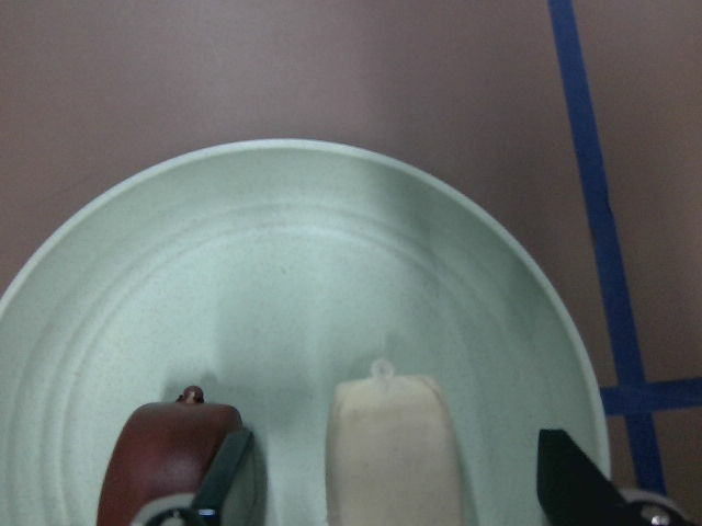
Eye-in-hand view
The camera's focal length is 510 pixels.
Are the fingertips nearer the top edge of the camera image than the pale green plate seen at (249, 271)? No.
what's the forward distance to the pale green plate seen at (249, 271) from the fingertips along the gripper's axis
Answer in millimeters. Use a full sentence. The pale green plate seen at (249, 271) lies ahead of the gripper tips, along the gripper axis, by 29 millimeters.
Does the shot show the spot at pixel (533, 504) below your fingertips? Yes.
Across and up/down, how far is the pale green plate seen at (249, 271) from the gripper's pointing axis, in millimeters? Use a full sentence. The sideways and vertical offset from the gripper's axis to the pale green plate seen at (249, 271) is 50 millimeters to the left and 52 millimeters up.
